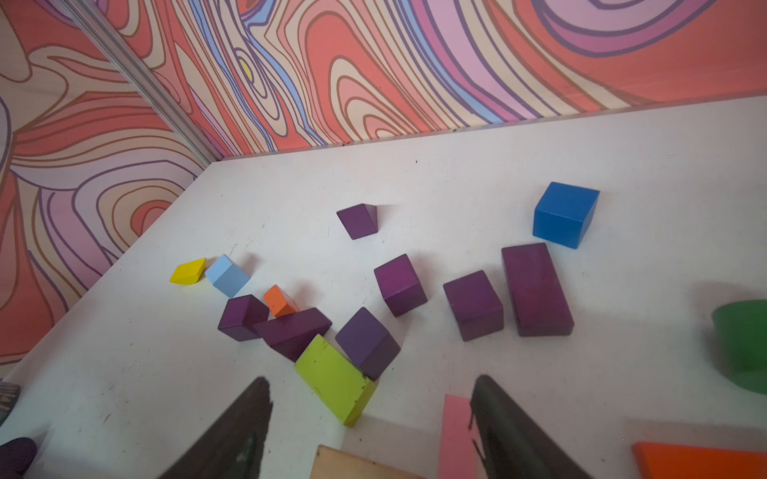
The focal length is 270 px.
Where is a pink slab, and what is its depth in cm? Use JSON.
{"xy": [456, 435], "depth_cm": 13.7}
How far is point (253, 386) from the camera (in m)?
0.087
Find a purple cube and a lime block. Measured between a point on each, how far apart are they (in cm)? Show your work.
Purple cube: pixel (367, 341), depth ≈ 18.5 cm
Lime block: pixel (335, 379), depth ≈ 19.4 cm
Offset across the image ≈ 3.7 cm
Depth offset = 19.4 - 18.5 = 0.9 cm
Straight-line distance = √(offset across the image² + depth offset²) = √(3.7² + 0.9²) = 3.8 cm
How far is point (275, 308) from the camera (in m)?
0.239
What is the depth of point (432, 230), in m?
0.264
